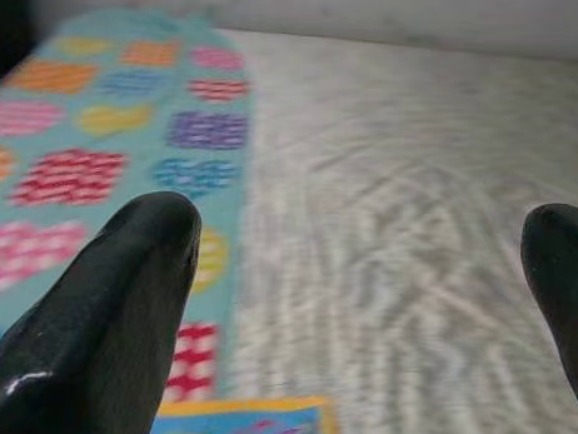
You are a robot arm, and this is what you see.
(1) Compared with the spot at pixel x=111, y=239, is the spot at pixel x=103, y=98 closer to the camera?
Solution: No.
(2) Using depth, how far is the spot at pixel x=86, y=168 from the spot at pixel x=222, y=220?
Solution: 9.2 inches.
(3) How distant is the spot at pixel x=111, y=239 from the spot at pixel x=103, y=98?
Solution: 37.3 inches.
